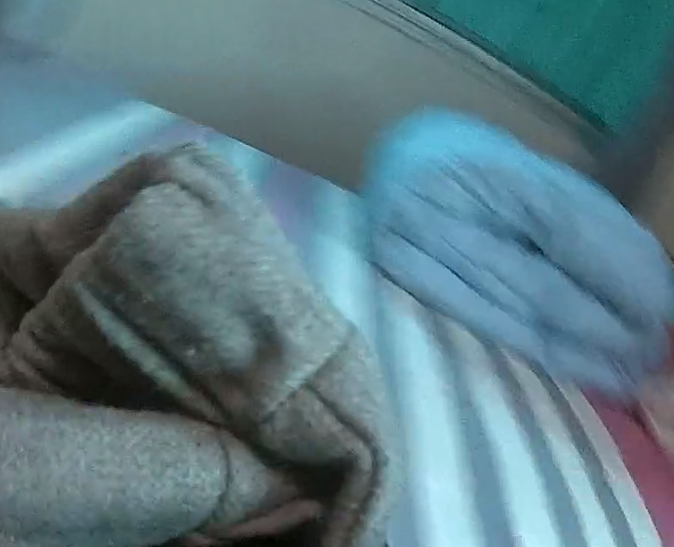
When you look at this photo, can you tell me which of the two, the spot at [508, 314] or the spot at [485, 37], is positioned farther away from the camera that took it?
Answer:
The spot at [485, 37] is deeper.
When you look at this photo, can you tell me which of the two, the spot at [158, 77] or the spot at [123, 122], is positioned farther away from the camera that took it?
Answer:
The spot at [158, 77] is deeper.
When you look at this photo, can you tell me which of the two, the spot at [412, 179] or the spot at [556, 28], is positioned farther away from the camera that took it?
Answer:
The spot at [556, 28] is deeper.
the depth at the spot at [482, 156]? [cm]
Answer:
Maybe 93.4 centimeters.
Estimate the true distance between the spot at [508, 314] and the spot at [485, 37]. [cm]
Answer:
My estimate is 105.1 centimeters.
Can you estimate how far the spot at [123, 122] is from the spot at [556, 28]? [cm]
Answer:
Just about 129.9 centimeters.
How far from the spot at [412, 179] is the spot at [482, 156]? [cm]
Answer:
The distance is about 11.3 centimeters.
